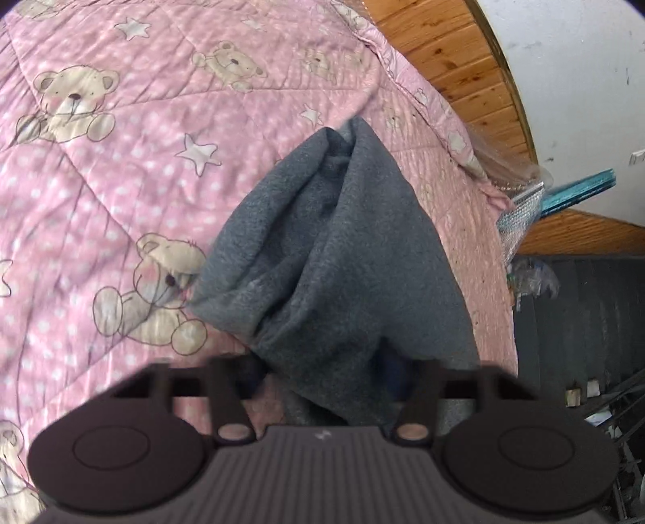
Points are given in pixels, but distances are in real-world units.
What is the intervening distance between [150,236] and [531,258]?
1.94 meters

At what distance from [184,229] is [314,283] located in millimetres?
72

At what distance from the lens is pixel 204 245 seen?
14.6 centimetres

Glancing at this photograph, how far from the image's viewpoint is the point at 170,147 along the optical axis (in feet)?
0.46

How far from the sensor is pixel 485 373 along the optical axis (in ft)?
0.27

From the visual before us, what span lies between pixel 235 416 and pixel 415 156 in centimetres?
45.9

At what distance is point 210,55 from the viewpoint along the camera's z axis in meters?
0.17

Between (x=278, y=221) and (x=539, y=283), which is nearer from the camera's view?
(x=278, y=221)

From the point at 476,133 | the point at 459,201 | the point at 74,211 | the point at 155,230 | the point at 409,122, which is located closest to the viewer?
the point at 74,211

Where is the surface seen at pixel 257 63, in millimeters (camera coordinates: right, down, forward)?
(-56, -178, 204)

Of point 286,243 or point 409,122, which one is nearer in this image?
point 286,243

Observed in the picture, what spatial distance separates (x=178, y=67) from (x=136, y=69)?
0.03m

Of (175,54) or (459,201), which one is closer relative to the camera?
(175,54)

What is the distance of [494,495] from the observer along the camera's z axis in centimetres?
3.7

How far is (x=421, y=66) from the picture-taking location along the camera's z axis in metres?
0.49

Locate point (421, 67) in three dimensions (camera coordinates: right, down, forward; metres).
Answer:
(0.203, -0.427, 0.492)

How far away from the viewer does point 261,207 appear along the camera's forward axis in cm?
14.2

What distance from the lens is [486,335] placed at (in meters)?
0.50

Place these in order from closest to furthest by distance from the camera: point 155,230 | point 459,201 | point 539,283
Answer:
point 155,230, point 459,201, point 539,283

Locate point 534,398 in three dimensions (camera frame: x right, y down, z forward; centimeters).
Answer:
(6.0, 3.6, 6.4)

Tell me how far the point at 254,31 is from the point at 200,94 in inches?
4.95

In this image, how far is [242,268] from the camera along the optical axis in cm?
12.8
